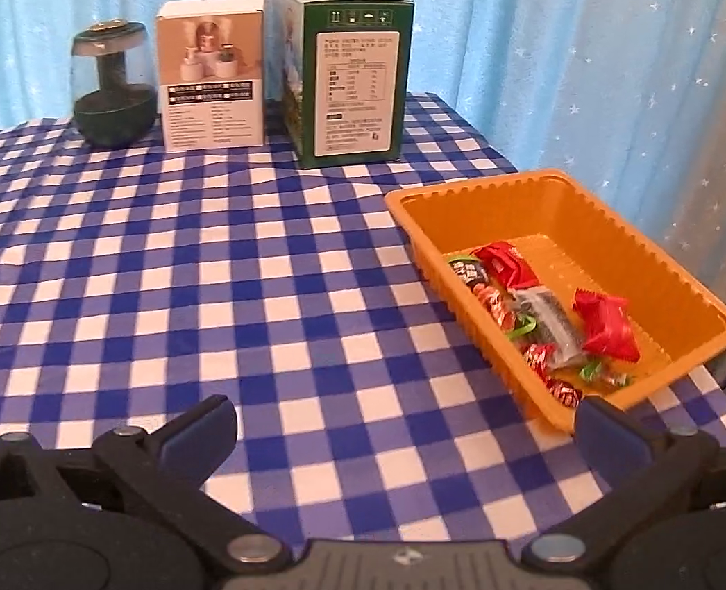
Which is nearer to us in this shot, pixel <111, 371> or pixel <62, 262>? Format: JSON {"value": "pixel <111, 371>"}
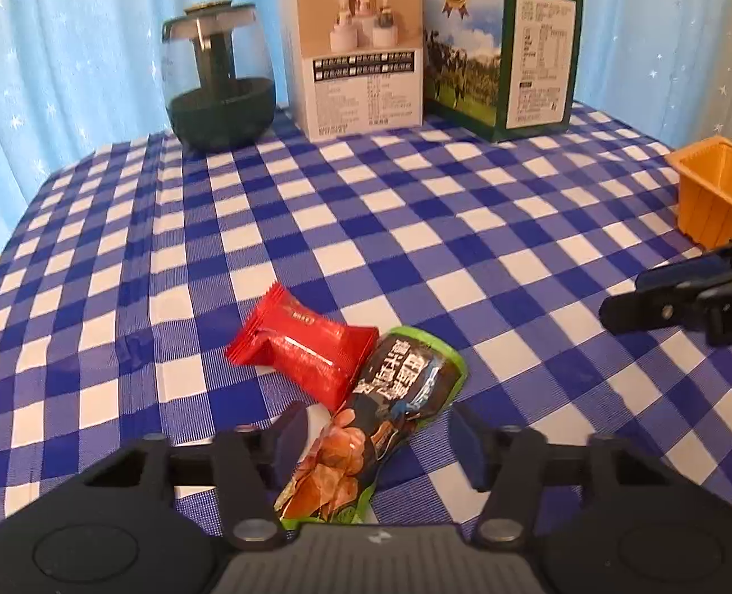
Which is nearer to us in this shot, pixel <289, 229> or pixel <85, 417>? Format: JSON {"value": "pixel <85, 417>"}
